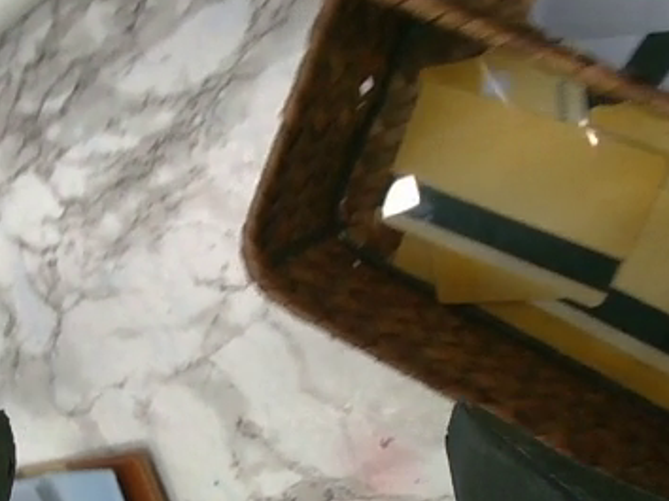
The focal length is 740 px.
1. Depth order question: does the spot at (660, 125) come after the spot at (216, 167) going away from the camera? Answer yes or no.
No
2. Which of the spot at (356, 345) or the spot at (220, 479) is the shorter distance from the camera?
It looks like the spot at (356, 345) is nearer.
3. Range to the spot at (51, 299)?
Around 0.376 m.
4. Tell me: the spot at (513, 38) or the spot at (443, 329), which is nearer the camera?
That's the spot at (513, 38).
5. If you measured straight from the spot at (220, 479) to the spot at (216, 167) with a ruler, what would you get?
Looks like 0.153 m.
6. In three-dimensional space, how far apart are the spot at (513, 38) and the spot at (443, 329)?
Approximately 0.104 m.
7. How far is the spot at (660, 125) located from the spot at (356, 345)?
About 0.121 m, straight-line.
